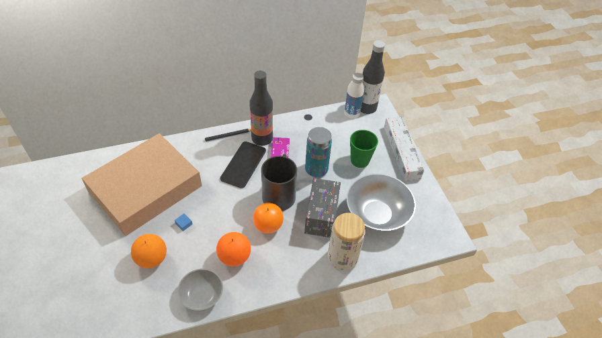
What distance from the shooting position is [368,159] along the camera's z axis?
1353 mm

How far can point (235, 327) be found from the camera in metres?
1.708

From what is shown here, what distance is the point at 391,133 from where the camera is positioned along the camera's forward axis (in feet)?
4.651

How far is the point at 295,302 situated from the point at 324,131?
41.7 cm

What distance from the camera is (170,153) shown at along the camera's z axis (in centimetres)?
131.1

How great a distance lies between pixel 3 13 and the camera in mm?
1284

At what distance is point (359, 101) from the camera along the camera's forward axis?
1448 mm

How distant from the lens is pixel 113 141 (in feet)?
5.660

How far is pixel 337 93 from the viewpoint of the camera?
1.870 metres

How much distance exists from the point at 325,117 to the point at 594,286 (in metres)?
1.198

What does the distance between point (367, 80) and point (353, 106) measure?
8.8 cm

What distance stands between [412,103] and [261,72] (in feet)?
4.287

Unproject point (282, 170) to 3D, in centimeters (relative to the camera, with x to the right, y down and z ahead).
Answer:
(-4.6, 0.3, 128.7)

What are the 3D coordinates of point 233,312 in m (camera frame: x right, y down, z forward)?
(-0.147, 0.313, 1.116)

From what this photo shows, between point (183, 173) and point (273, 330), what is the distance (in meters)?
0.712

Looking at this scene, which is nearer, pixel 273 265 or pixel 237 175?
pixel 273 265

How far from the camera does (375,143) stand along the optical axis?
1.347 meters

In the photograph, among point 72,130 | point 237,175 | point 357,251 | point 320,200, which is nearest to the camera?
point 357,251

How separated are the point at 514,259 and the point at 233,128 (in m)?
1.176

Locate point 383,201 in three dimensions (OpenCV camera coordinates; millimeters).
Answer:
(212, 83, 1310)

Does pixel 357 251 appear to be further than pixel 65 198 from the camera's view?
No

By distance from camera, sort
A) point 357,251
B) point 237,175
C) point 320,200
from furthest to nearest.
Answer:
point 237,175 → point 320,200 → point 357,251
